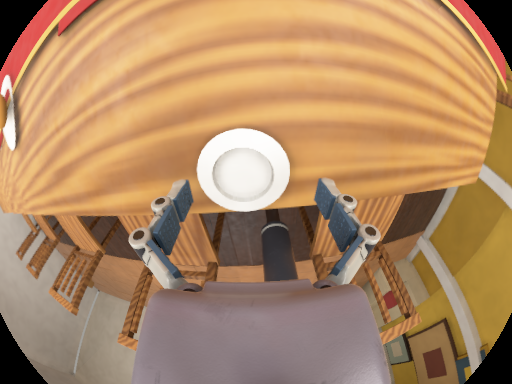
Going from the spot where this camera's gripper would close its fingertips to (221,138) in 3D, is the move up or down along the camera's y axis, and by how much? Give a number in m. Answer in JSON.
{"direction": "up", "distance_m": 0.051}

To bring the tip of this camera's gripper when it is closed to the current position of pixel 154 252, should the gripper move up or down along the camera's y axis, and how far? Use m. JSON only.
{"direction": "down", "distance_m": 0.033}

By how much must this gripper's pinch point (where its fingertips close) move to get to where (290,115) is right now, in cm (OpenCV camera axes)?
(3.6, -7.3, 1.4)

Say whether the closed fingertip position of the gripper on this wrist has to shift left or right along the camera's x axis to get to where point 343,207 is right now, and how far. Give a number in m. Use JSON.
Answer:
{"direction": "right", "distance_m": 0.061}

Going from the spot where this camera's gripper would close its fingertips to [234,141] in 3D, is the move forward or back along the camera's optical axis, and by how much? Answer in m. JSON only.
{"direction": "forward", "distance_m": 0.022}

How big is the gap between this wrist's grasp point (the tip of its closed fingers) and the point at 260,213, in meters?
1.085

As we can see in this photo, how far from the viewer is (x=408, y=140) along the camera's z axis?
0.531 feet

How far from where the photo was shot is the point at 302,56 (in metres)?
0.120

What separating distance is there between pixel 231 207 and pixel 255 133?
96mm

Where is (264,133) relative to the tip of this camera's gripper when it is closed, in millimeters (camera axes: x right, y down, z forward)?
(10, -57, 25)

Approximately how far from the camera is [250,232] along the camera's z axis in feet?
4.344

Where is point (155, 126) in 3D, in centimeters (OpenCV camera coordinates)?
(-10.9, -7.1, 15.3)

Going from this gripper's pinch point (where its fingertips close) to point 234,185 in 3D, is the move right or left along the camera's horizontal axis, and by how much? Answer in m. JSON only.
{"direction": "left", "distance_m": 0.023}

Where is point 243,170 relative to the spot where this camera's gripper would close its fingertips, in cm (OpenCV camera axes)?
(-1.2, -2.1, 4.5)

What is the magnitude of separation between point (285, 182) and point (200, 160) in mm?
98

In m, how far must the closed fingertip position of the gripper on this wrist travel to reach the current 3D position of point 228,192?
0.069

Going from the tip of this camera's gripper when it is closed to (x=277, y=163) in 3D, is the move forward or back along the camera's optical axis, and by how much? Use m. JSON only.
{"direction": "forward", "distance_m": 0.037}

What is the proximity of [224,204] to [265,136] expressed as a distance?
0.316 feet

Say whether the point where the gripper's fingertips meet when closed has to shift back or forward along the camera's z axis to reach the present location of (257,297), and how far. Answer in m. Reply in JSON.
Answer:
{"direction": "back", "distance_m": 0.094}

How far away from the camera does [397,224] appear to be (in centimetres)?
139.2
